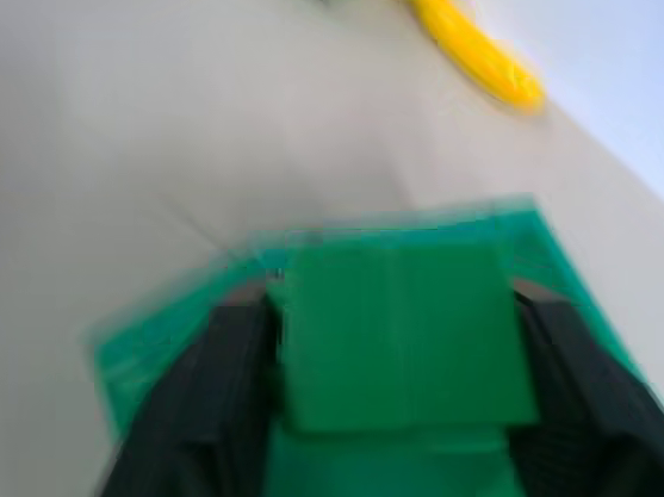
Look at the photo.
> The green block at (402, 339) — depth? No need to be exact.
7 centimeters
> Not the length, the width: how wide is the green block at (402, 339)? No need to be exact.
4 centimeters
